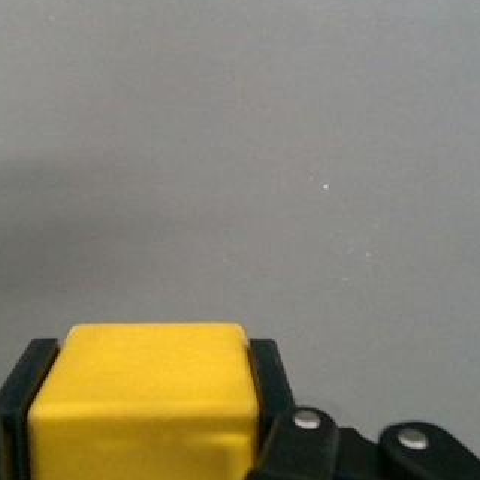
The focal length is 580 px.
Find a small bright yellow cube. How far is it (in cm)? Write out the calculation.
Position in the image: (142, 416)
Opposite edges: (29, 426), (256, 426)
Size in pixels = 256 − 29 = 227 px
Actual size ≈ 4.8 cm
Depth = focal length × actual size ÷ size in pixels = 580 × 4.8 ÷ 227 = 12.3 cm
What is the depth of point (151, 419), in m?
0.121
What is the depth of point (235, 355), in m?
0.145
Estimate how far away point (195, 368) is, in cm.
13.9
